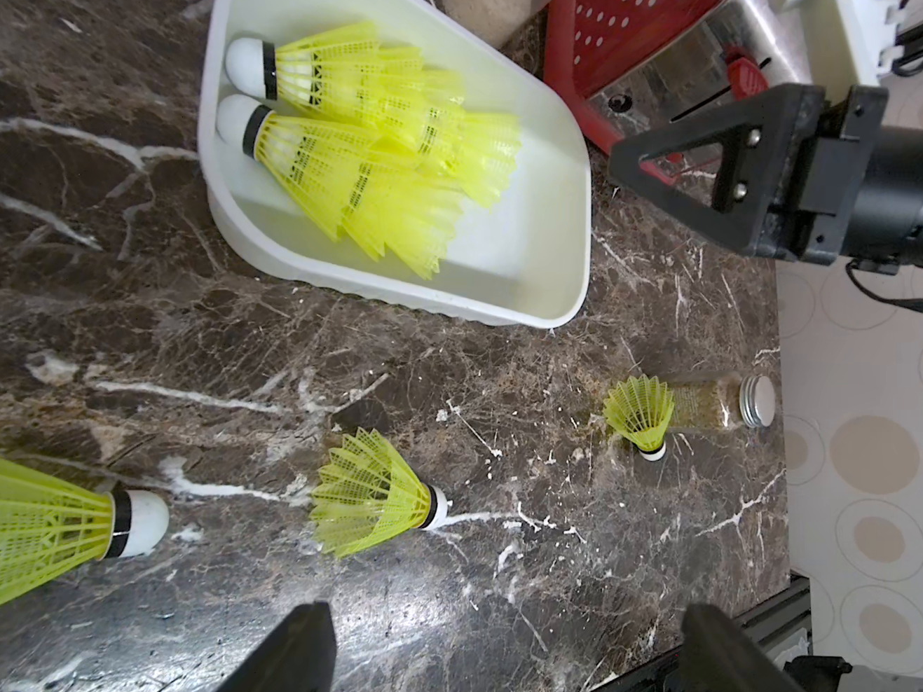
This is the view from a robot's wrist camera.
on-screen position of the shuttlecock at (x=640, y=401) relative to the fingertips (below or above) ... above
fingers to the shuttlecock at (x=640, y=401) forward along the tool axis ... 31.7 cm
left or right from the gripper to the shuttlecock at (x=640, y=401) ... right
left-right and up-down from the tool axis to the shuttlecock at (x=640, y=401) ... 12.8 cm right; 14.7 cm down
